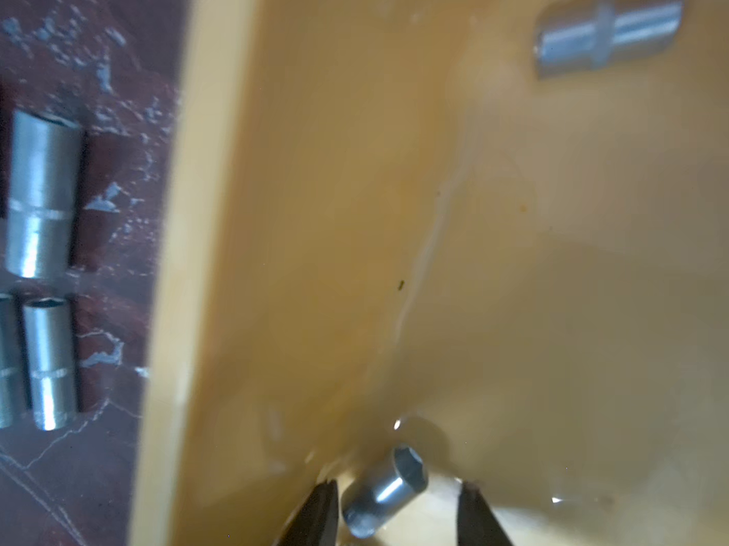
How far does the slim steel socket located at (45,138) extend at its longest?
approximately 4.8cm
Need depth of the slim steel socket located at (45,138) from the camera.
approximately 10.1cm
